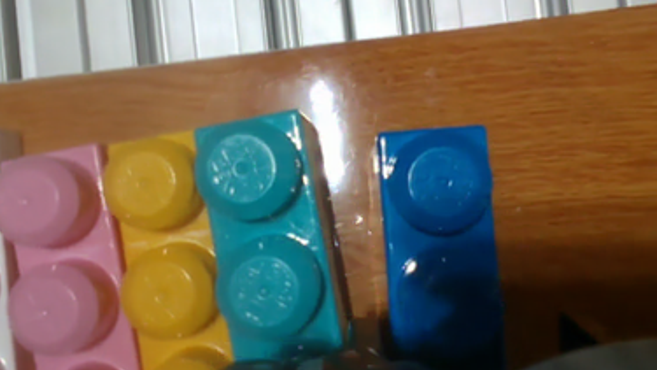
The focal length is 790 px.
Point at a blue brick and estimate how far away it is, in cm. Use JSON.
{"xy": [437, 179], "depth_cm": 20.8}
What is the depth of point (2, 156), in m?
0.251
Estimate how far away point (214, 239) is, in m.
0.222
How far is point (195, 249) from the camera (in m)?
0.232
